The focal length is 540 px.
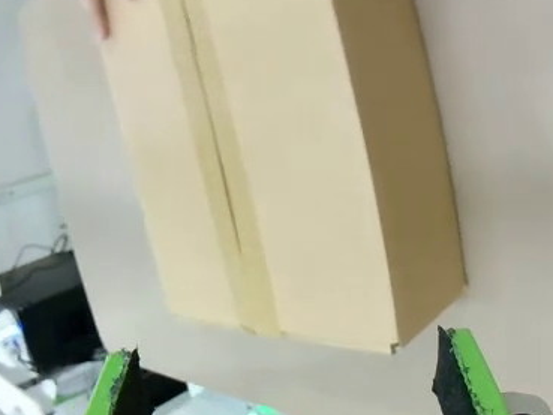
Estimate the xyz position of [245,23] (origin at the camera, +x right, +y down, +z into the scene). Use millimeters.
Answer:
(-20, -117, 335)

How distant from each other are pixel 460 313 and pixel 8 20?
291.1 centimetres

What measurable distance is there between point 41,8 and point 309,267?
0.634m

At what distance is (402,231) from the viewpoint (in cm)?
32.5

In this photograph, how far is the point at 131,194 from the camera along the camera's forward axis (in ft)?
2.235

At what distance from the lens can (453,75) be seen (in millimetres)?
357

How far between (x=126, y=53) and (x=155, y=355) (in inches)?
18.72

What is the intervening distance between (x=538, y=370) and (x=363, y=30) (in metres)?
0.275

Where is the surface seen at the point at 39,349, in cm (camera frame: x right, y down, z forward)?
(-78.3, 46.6, 164.9)

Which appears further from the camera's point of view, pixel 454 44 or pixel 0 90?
pixel 0 90

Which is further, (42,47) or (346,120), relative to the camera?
(42,47)

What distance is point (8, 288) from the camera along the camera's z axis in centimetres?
192.6

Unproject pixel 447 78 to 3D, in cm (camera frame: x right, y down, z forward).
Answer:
(11.9, -9.0, 36.1)

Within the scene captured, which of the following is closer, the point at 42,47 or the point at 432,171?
the point at 432,171

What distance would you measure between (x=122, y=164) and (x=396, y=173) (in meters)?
0.446

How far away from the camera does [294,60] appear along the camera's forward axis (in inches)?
12.49

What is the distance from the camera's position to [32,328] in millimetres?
1640

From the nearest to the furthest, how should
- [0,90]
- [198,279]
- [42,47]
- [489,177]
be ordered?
[489,177] → [198,279] → [42,47] → [0,90]

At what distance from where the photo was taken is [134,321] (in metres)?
0.768

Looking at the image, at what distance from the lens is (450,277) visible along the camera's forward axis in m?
0.371

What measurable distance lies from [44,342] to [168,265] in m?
1.430

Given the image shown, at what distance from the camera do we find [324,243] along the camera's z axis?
0.340 meters

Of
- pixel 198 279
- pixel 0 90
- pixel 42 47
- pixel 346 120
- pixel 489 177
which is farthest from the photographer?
pixel 0 90
